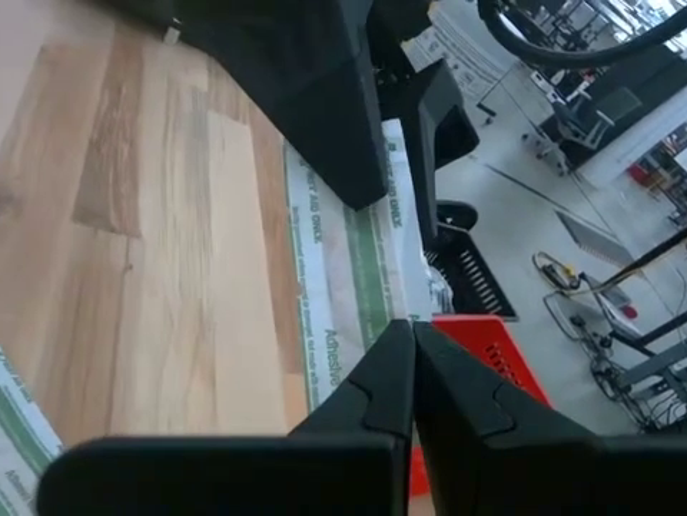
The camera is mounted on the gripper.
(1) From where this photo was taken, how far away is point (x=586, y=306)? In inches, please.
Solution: 125.4 in
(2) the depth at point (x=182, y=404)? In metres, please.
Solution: 0.252 m
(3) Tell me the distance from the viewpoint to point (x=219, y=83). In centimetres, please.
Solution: 48.4 cm
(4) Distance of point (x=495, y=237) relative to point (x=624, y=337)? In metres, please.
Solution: 1.075 m
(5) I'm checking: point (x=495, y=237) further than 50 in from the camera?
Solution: yep
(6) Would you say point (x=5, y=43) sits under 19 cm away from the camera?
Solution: nope
